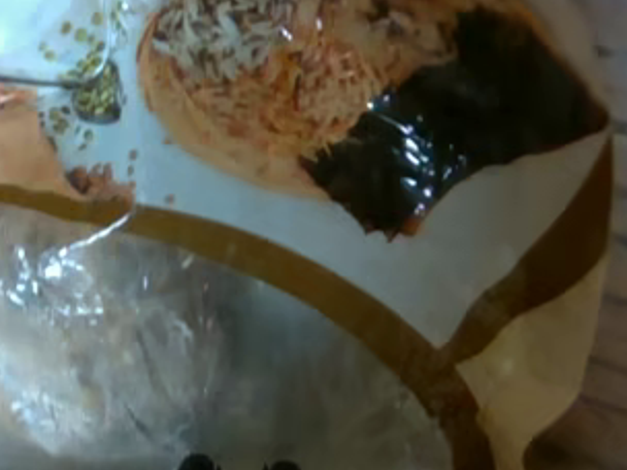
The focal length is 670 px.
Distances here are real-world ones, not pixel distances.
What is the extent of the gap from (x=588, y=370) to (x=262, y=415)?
1.79 inches

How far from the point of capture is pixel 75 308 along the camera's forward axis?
0.097 meters

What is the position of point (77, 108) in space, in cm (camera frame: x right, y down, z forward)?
(-3.5, -1.9, 9.6)

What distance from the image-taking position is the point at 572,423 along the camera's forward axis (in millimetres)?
96

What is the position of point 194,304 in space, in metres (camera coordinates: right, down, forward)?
(-0.017, 0.010, 0.095)

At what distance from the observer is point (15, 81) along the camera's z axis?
9.8 centimetres

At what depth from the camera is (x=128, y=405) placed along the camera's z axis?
0.097 meters

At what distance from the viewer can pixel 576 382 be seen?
0.304ft

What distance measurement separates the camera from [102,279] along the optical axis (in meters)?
0.096

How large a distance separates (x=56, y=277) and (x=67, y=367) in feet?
0.045

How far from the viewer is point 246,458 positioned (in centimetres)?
9.6

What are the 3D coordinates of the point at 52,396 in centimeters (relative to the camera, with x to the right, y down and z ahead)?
(-3.9, 2.4, 9.8)

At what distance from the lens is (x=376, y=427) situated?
0.312 ft

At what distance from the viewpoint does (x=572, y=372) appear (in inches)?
3.67
